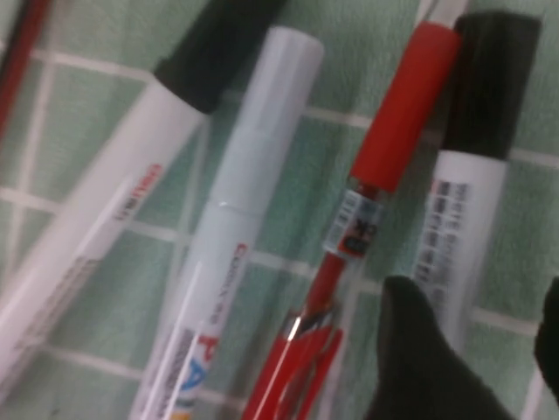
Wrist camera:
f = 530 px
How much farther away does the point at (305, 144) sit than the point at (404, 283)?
1.5 inches
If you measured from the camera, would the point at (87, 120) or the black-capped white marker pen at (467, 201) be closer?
the black-capped white marker pen at (467, 201)
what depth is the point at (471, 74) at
5.0 inches
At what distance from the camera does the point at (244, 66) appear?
5.7 inches
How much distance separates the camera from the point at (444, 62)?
5.1 inches
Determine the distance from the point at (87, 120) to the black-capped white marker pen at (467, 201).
4.4 inches
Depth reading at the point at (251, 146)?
5.5 inches
